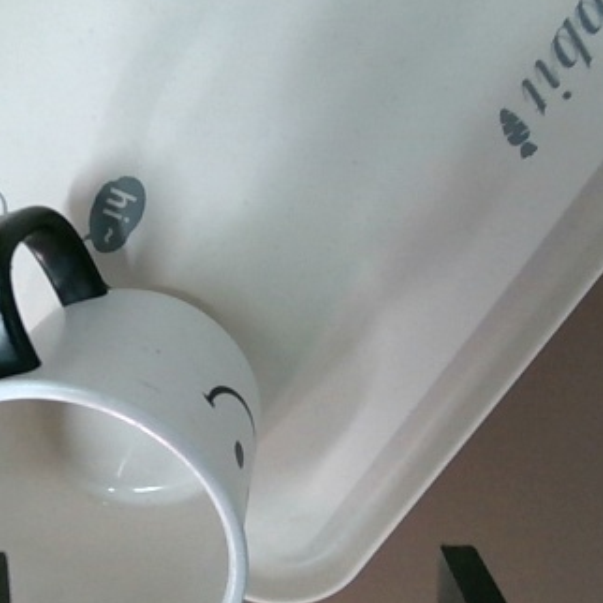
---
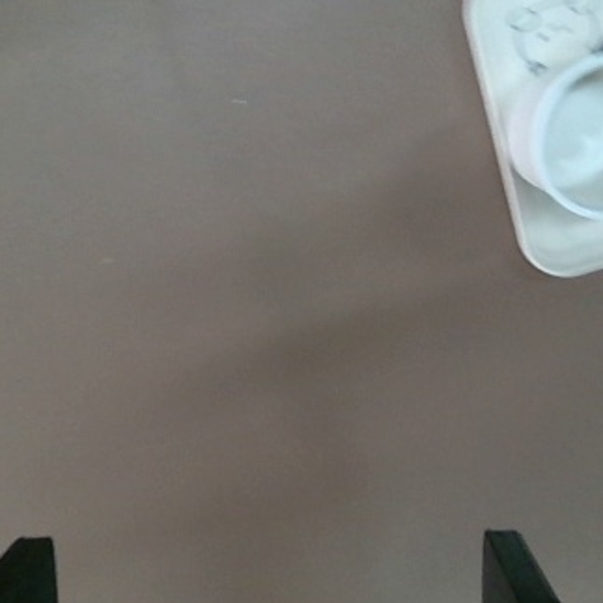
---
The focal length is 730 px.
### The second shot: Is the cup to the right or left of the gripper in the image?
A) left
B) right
B

